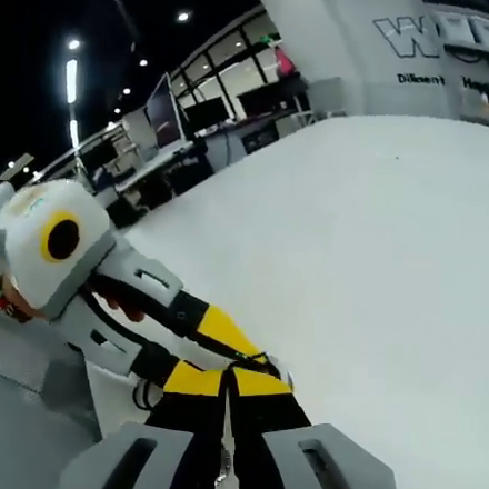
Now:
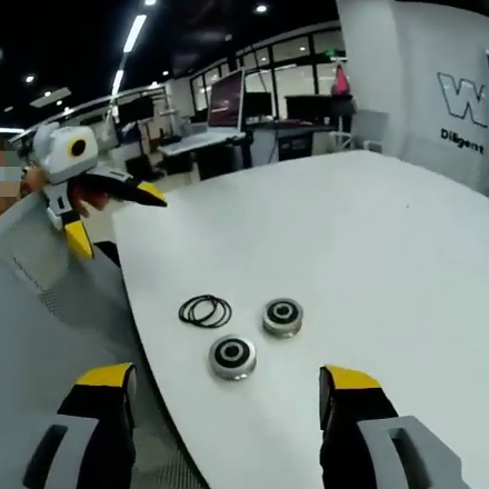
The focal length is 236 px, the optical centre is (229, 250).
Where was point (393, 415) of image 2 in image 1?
on the gripper
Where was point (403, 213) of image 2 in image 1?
[393, 167]
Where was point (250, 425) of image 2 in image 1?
out of view
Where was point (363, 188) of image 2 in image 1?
[338, 155]
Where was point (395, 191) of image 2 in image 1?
[374, 147]
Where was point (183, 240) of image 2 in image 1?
hidden
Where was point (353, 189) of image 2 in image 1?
[327, 160]
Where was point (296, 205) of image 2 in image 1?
[262, 201]
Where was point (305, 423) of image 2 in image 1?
out of view
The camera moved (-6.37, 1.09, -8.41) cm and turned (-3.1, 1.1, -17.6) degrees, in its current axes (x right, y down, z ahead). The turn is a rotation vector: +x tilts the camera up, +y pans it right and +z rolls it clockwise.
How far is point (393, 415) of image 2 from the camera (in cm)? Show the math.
Match in image 1: it moves with the camera, so can't triangulate
Depth by eye: about 4.8 cm
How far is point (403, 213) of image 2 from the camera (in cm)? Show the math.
Match in image 1: (393, 167)
Lens distortion: too large to triangulate
Depth by eye: about 40.0 cm
